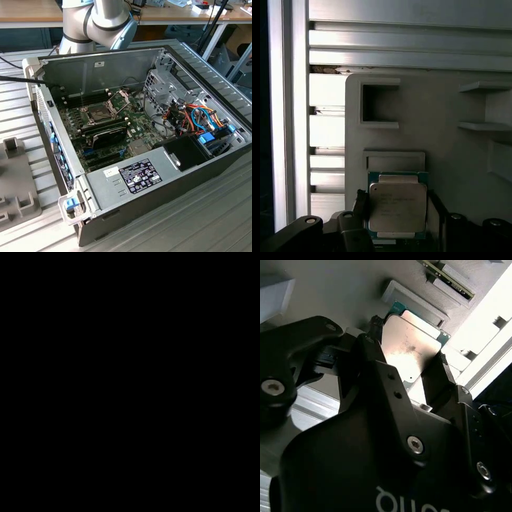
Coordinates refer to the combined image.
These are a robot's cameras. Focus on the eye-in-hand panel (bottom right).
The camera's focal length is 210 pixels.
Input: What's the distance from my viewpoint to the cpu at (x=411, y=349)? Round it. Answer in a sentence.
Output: The depth is 15 cm.
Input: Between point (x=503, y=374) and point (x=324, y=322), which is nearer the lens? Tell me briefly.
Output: Point (x=324, y=322), I think.
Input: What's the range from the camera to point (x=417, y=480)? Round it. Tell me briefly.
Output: 7 cm or so.
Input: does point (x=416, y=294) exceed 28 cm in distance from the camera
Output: No.
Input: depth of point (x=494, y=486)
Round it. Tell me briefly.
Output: Maybe 7 cm.
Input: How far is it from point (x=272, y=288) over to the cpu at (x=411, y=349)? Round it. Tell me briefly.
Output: About 11 cm.
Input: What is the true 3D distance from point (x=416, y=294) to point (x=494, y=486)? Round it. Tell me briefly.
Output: Around 15 cm, point to point.
